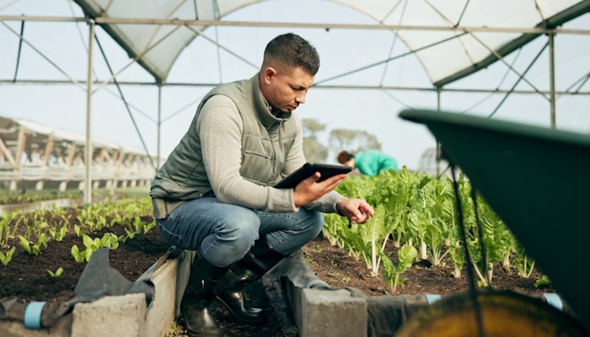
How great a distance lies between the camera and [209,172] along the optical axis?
6.89 feet

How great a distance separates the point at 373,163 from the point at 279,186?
6.41 metres

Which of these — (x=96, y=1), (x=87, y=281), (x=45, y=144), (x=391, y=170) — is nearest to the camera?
(x=87, y=281)

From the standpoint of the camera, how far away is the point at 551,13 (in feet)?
21.8

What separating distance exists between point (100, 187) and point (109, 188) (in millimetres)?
1752

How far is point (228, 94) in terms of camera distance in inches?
87.8

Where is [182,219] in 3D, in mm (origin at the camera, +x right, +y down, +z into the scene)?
(-510, 231, 2275)

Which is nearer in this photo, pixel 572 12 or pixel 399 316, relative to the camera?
pixel 399 316

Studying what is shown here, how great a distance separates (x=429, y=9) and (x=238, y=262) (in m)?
7.28

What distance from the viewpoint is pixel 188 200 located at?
2387 millimetres

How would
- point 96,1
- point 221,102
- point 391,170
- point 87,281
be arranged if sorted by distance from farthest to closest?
1. point 96,1
2. point 391,170
3. point 221,102
4. point 87,281

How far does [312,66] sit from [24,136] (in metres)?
10.5

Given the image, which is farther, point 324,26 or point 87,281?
point 324,26

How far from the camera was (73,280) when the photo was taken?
7.04 ft

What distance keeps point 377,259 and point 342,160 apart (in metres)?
5.30

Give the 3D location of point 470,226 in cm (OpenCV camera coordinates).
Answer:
(105, 34, 299)

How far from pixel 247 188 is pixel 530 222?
119cm

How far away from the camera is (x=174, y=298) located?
264 cm

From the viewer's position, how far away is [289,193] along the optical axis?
80.1 inches

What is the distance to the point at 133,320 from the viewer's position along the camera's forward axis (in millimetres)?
1682

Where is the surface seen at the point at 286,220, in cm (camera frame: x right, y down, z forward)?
(-4, 26, 251)

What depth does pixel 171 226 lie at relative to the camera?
2348 mm

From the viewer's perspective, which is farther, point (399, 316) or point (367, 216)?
point (367, 216)
